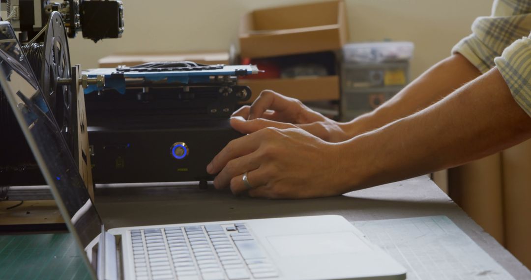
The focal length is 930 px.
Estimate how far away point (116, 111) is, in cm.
104.3
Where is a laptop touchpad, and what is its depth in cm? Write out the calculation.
Location: (318, 244)
Opposite edges: (272, 244), (366, 244)
Apparent span = 366 - 272 = 94 px
Actual span ≈ 8.0 cm
Distance from the camera = focal length · actual span / apparent span = 930 · 8.0 / 94 = 79.1 cm
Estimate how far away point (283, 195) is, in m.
0.950
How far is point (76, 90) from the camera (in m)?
0.914
